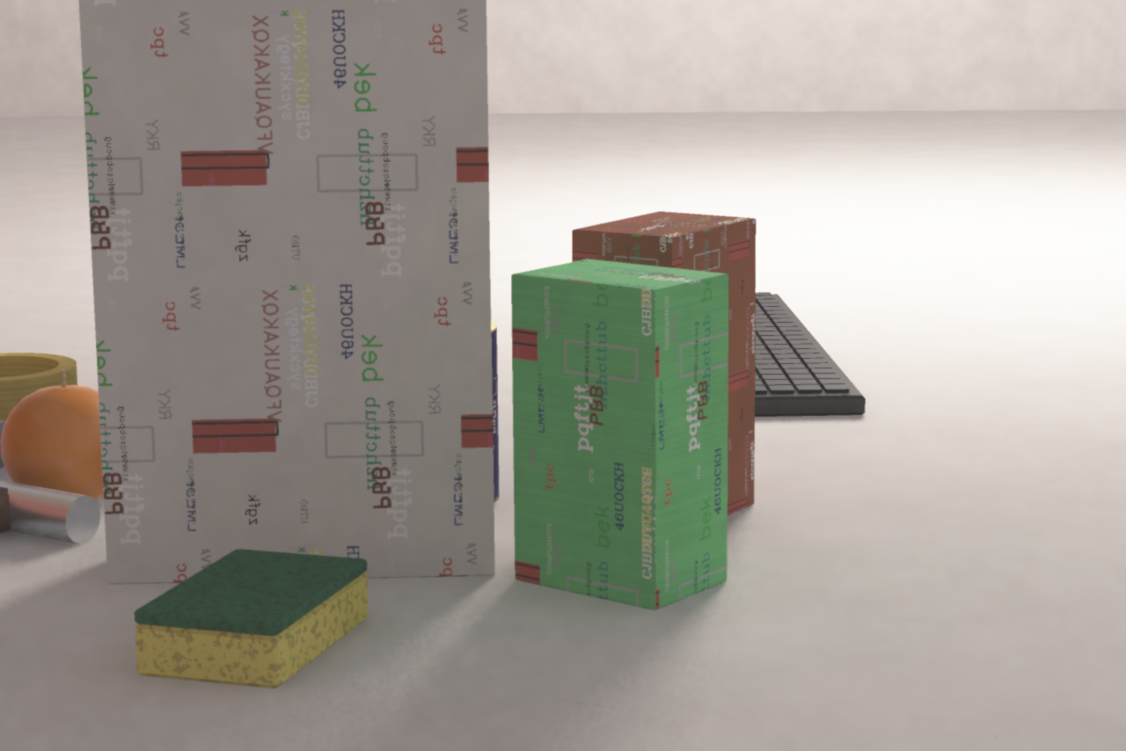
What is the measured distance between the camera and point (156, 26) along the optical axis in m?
1.123

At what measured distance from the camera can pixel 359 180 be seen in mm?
1143

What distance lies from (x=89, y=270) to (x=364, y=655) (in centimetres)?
126.1

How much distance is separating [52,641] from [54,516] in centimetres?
17.4

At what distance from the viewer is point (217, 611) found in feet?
3.368

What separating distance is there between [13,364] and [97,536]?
315 millimetres

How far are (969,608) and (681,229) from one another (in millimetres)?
266

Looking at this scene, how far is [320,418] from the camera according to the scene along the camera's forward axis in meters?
1.166

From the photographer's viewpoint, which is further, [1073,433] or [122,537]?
[1073,433]

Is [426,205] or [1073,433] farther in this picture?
[1073,433]

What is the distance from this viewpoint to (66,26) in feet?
13.094

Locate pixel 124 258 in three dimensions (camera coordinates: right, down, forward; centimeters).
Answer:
(-22.0, -5.9, 114.4)

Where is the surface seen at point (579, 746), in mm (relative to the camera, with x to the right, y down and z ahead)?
(7, 153, 942)

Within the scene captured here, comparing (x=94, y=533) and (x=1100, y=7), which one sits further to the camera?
(x=1100, y=7)

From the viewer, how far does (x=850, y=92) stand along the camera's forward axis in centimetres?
398.2

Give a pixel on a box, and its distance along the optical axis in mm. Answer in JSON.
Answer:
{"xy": [620, 430], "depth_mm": 1120}

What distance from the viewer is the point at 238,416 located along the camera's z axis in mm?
1163

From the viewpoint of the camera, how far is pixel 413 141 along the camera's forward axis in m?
1.140
